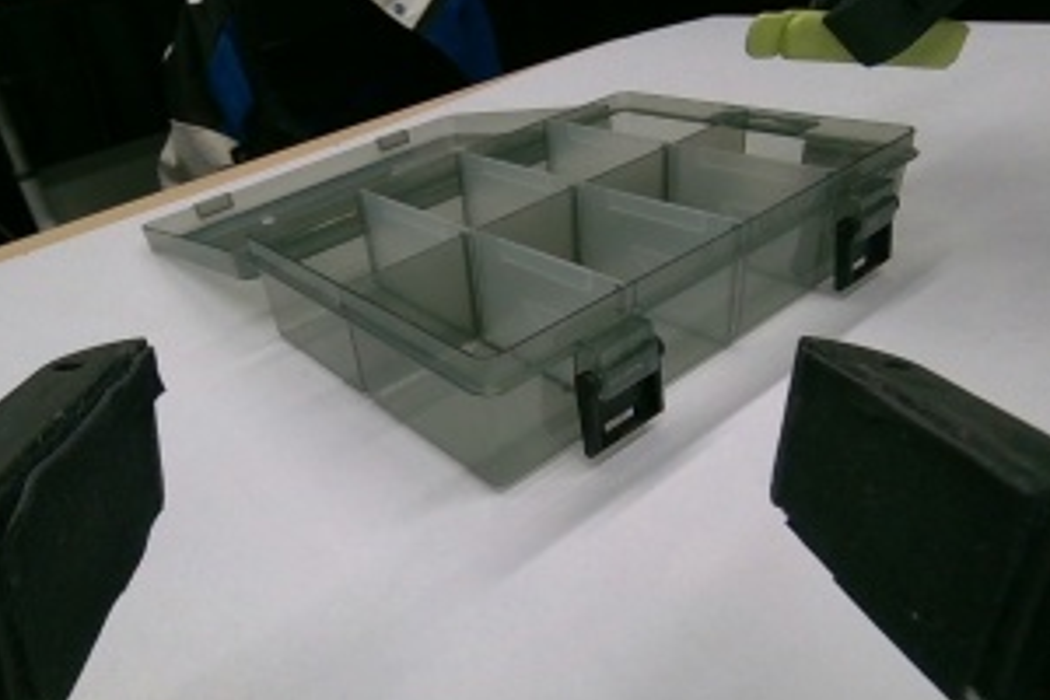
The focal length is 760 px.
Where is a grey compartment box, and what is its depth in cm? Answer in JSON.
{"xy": [512, 264], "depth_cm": 22.6}
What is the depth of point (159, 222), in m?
0.388
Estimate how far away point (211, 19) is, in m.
0.969
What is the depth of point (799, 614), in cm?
15.6
